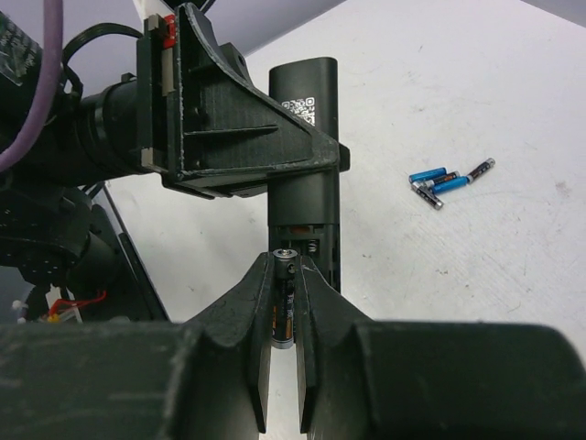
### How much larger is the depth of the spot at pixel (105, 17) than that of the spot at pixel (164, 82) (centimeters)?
Close to 31.7 cm.

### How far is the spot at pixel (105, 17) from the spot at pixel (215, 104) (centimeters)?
Straight line: 45.2 cm.

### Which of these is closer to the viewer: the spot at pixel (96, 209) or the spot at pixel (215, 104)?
The spot at pixel (215, 104) sits closer.

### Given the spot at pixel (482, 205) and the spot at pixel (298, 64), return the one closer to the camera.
The spot at pixel (298, 64) is in front.

